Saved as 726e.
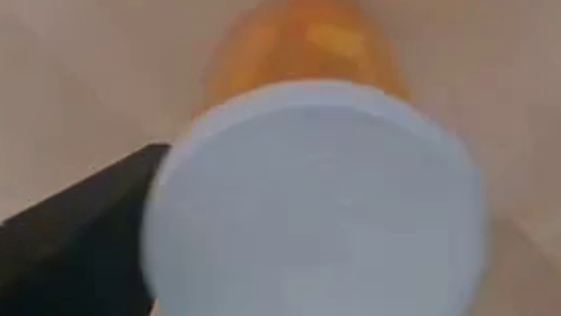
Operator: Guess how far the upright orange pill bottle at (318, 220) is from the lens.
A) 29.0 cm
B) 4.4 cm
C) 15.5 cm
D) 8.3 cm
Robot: D
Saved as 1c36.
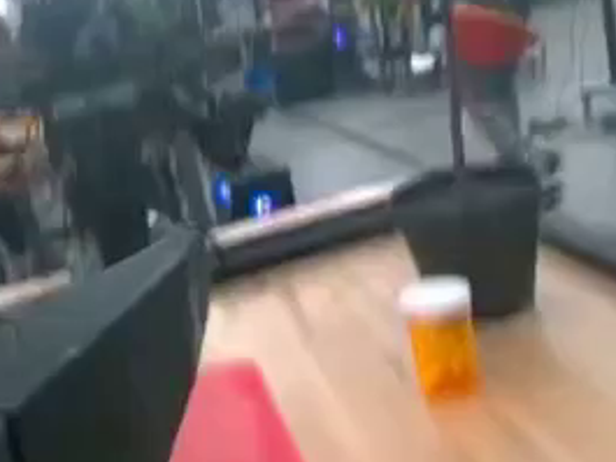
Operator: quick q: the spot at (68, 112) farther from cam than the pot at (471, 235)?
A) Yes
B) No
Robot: A
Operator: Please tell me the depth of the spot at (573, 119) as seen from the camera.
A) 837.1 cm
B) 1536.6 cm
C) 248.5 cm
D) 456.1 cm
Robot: D
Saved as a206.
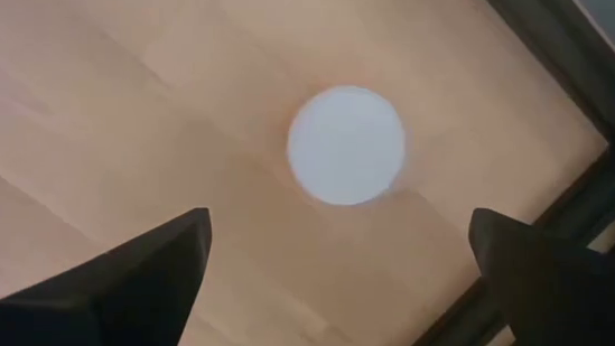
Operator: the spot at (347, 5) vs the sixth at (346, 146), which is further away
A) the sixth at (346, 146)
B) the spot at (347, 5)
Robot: B
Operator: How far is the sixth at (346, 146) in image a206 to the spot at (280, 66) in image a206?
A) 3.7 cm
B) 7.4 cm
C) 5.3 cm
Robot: B
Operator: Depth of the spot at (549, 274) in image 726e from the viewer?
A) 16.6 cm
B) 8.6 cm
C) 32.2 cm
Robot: A
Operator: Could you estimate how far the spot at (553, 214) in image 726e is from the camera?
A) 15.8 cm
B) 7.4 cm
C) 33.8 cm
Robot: A
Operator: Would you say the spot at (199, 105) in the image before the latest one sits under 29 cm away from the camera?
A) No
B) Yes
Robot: A
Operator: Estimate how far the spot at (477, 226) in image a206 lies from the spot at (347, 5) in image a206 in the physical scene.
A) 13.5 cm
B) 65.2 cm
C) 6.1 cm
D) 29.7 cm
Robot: A
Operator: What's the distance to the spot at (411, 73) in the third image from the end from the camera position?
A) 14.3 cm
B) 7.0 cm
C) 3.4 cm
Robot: A
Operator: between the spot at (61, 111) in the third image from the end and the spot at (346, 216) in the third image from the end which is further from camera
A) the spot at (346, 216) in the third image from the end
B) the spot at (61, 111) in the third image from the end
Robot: B
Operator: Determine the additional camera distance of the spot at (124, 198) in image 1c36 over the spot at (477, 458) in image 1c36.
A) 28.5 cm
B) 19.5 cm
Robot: A
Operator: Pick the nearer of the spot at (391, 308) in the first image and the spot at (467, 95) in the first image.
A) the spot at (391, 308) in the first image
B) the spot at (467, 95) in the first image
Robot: A
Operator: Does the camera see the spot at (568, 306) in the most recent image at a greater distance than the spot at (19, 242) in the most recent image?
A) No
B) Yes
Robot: A
